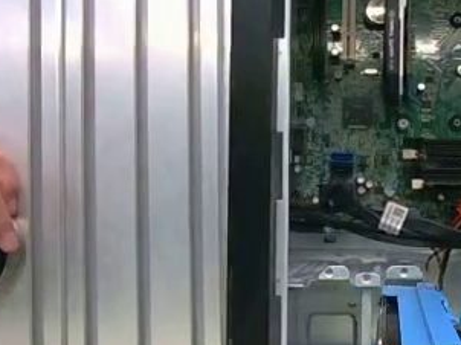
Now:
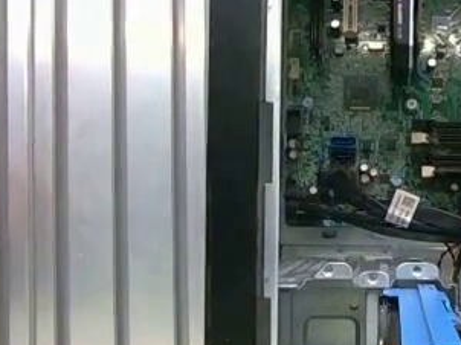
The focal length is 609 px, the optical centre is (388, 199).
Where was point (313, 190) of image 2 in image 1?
[315, 200]
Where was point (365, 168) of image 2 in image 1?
[361, 181]
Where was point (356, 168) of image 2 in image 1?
[353, 181]
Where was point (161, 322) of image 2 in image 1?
[179, 318]
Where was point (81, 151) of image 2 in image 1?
[107, 165]
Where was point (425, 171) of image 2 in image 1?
[415, 184]
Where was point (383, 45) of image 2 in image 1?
[378, 70]
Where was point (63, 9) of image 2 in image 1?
[91, 38]
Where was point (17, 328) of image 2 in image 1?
[50, 324]
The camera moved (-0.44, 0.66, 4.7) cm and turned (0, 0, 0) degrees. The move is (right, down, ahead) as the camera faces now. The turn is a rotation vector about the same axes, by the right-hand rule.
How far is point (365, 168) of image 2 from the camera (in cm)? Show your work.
In image 1: (361, 181)
Lens distortion: small
Corrected for the turn = (361, 181) rotated by (0, 0, 0) degrees = (361, 181)
Parallax in y = 181 - 168 = 13 px
Pixels from centre = 181 - 199 = -18 px
Depth = (focal length * move down - pixels from centre * move ahead) / parallax = (609 * 0.66 - (-18) * 4.7) / 13 = (401.94 - (-84.6)) / 13 = 486.54 / 13 = 37.4 cm
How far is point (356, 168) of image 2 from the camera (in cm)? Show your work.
In image 1: (353, 181)
Lens distortion: small
Corrected for the turn = (353, 181) rotated by (0, 0, 0) degrees = (353, 181)
Parallax in y = 181 - 168 = 13 px
Pixels from centre = 181 - 199 = -18 px
Depth = (focal length * move down - pixels from centre * move ahead) / parallax = (609 * 0.66 - (-18) * 4.7) / 13 = (401.94 - (-84.6)) / 13 = 486.54 / 13 = 37.4 cm
